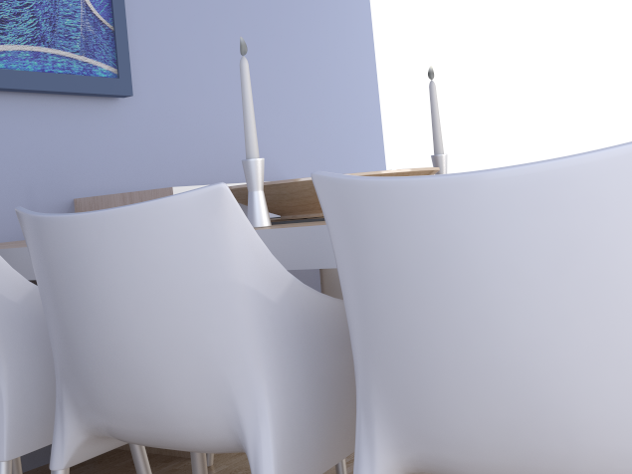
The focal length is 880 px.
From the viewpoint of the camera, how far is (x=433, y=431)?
103cm

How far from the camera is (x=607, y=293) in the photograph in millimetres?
872

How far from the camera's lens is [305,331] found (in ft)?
4.16

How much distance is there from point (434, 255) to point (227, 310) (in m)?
0.35

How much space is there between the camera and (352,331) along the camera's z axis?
109cm

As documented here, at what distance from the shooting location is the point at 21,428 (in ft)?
5.05

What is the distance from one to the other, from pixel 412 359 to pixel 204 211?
13.5 inches

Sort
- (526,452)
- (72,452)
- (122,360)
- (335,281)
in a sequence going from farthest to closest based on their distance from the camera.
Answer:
(335,281)
(72,452)
(122,360)
(526,452)

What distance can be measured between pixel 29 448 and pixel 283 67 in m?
2.76

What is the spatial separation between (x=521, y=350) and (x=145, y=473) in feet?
3.57

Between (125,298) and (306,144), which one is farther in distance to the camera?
(306,144)

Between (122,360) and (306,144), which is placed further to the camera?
(306,144)

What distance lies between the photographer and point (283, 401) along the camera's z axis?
122 cm

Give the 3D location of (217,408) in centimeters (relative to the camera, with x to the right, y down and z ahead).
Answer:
(-14, 23, 122)

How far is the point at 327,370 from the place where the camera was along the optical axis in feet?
4.29

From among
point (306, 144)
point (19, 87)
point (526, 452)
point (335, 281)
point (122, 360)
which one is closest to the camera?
point (526, 452)

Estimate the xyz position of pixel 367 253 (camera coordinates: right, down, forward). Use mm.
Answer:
(59, 18, 1011)

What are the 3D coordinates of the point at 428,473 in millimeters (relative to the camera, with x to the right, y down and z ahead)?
(148, 311, 1195)

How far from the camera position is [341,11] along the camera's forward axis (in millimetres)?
4492

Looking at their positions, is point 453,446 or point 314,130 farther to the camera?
point 314,130

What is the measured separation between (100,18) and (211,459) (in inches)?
60.3

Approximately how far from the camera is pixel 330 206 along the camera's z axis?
105 centimetres

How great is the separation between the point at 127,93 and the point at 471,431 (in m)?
2.39
